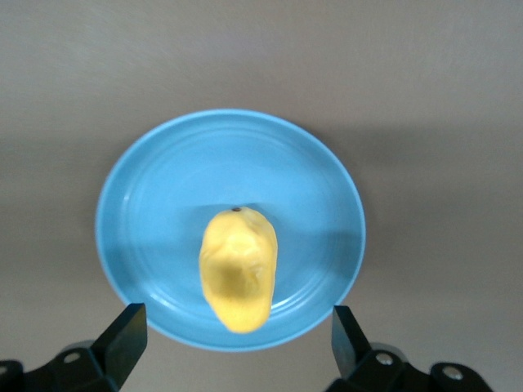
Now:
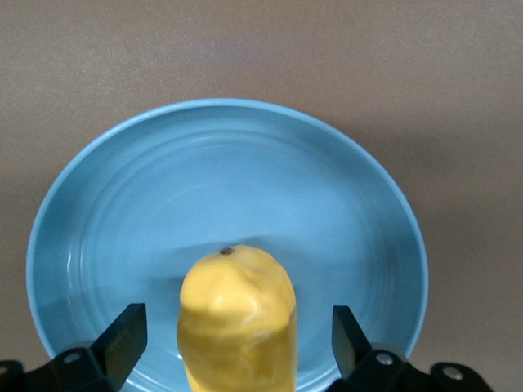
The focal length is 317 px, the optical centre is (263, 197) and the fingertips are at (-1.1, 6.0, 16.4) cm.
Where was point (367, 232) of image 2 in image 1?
[330, 208]
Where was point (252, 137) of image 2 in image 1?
[255, 134]
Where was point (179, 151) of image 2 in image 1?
[206, 139]
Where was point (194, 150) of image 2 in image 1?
[214, 140]
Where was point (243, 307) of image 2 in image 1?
[246, 244]
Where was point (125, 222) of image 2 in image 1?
[164, 184]
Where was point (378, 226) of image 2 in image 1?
[338, 205]
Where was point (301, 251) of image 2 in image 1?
[284, 216]
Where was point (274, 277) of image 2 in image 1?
[266, 228]
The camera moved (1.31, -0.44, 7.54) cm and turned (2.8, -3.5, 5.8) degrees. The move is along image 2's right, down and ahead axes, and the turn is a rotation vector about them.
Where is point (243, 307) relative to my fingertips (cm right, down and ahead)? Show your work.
Same point in image 1: (246, 244)
Lens distortion: small
Corrected for the turn = (246, 244) rotated by (-2.8, 3.5, -5.8) degrees = (271, 260)
Disparity in y = 260 − 307 = -47 px
Pixels from centre = 260 − 197 = 63 px
Depth = (focal length × move down − pixels from centre × move ahead) ÷ disparity = (317 × (-0.44) − 63 × 7.54) ÷ (-47) = (-139.48 − 475.02) ÷ (-47) = -614.5 ÷ (-47) = 13.1 cm
Right of the camera = (x − centre x) × depth ÷ focal length = (243 − 263) × 13.1 ÷ 317 = -0.8 cm
Down from the camera = (y − centre y) × depth ÷ focal length = (307 − 197) × 13.1 ÷ 317 = 4.5 cm
Offset = (right, down, depth) − fingertips = (-0.8, 4.5, 13.1) − (-1.1, 6.0, 16.4) = (0.3, -1.5, -3.3) cm
Between the fingers? maybe
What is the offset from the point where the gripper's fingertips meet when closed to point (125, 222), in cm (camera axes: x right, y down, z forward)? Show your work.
Same point in image 1: (164, 184)
Lens distortion: small
Corrected for the turn = (164, 184) rotated by (-2.8, 3.5, -5.8) degrees = (185, 208)
Disparity in x = 185 − 125 = 60 px
Pixels from centre = 185 − 263 = -78 px
Depth = (focal length × move right − pixels from centre × move ahead) ÷ disparity = (317 × 1.31 − (-78) × 7.54) ÷ 60 = (415.27 − (-588.12)) ÷ 60 = 1003.39 ÷ 60 = 16.7 cm
Right of the camera = (x − centre x) × depth ÷ focal length = (125 − 263) × 16.7 ÷ 317 = -7.3 cm
Down from the camera = (y − centre y) × depth ÷ focal length = (222 − 197) × 16.7 ÷ 317 = 1.3 cm
Offset = (right, down, depth) − fingertips = (-7.3, 1.3, 16.7) − (-1.1, 6.0, 16.4) = (-6.2, -4.7, 0.3) cm
Between the fingers? no
